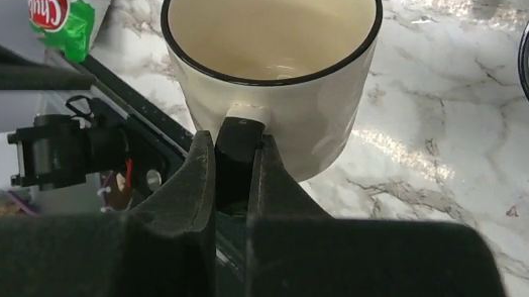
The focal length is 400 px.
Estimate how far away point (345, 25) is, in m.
0.180
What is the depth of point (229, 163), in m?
0.116
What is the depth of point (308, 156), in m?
0.170
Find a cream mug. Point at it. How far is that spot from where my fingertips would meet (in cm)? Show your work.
Where the fingertips would meet: at (240, 144), depth ≈ 14.9 cm
Cream mug: at (271, 24), depth ≈ 20.4 cm
Ahead = object depth - fingertip depth = 20.4 - 14.9 = 5.5 cm
Right of the fingertips ≈ 1.3 cm
Down from the fingertips ≈ -5.4 cm
Total distance = sqrt(ahead^2 + right^2 + down^2) = sqrt(5.5^2 + 1.3^2 + (-5.4)^2) = 7.8 cm
